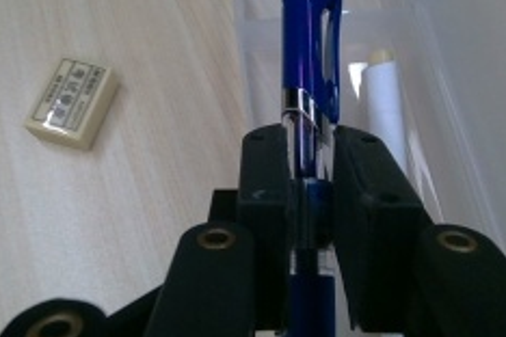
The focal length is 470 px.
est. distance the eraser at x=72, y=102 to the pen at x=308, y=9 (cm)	11
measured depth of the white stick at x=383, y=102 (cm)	18
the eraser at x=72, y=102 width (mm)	23
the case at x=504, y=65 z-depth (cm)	15
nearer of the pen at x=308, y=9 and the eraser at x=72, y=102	pen
